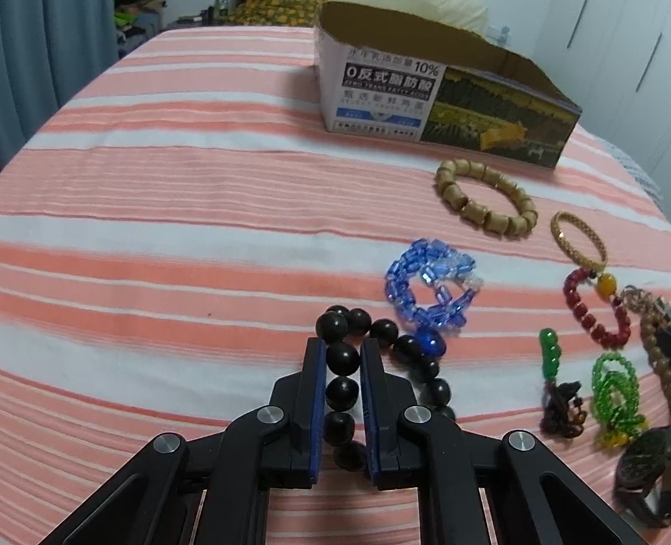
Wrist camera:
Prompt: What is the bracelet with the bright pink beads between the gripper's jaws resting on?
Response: Its beads are black, not pink; it rests on the striped cloth.

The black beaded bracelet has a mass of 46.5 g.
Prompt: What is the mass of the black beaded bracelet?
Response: 46.5 g

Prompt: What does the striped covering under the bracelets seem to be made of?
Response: Woven fabric

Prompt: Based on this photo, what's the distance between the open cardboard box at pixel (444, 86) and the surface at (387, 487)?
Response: As the crow flies, the open cardboard box at pixel (444, 86) to the surface at (387, 487) is 28.5 cm.

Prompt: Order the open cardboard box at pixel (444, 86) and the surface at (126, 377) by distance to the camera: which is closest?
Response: Weighing the open cardboard box at pixel (444, 86) against the surface at (126, 377) for camera distance, the nearer is the surface at (126, 377).

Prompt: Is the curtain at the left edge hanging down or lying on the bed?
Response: The curtain is hanging down.

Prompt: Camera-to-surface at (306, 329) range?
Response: Seen from the camera, the surface at (306, 329) lies at a depth of 15.3 cm.

